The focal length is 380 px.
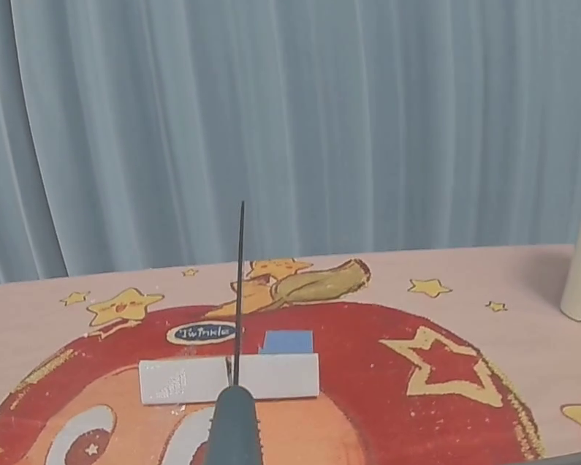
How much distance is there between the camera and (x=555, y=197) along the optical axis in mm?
951

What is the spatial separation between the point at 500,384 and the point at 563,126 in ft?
3.138

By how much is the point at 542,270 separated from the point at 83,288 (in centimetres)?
53.4

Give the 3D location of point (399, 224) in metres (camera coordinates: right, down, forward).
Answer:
(0.276, -0.023, 0.968)

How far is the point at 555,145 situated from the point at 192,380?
1.074 meters

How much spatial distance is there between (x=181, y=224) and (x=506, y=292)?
836 millimetres

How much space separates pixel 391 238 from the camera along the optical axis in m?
0.973

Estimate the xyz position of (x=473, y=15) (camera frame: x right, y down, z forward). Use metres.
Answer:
(0.433, -0.514, 0.818)

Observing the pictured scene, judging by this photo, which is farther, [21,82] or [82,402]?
[21,82]

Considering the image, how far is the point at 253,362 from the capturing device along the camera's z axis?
0.222m

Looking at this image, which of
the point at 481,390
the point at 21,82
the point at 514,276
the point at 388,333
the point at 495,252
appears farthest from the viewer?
the point at 21,82

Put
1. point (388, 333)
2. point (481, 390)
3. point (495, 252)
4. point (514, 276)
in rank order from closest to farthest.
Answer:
point (481, 390), point (388, 333), point (514, 276), point (495, 252)

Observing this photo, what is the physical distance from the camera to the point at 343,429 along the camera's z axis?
19.7 centimetres

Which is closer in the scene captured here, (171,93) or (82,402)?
(82,402)

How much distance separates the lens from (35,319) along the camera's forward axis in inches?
13.61

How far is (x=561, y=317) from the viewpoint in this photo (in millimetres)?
292

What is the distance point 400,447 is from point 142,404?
0.539ft

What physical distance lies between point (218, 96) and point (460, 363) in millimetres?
799

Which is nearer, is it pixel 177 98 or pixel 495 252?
pixel 495 252

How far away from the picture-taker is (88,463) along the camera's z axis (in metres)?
0.170

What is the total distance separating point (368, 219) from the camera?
0.945 m

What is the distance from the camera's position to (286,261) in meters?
0.450

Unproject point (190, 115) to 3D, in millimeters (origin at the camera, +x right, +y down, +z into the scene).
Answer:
(-229, -283, 876)
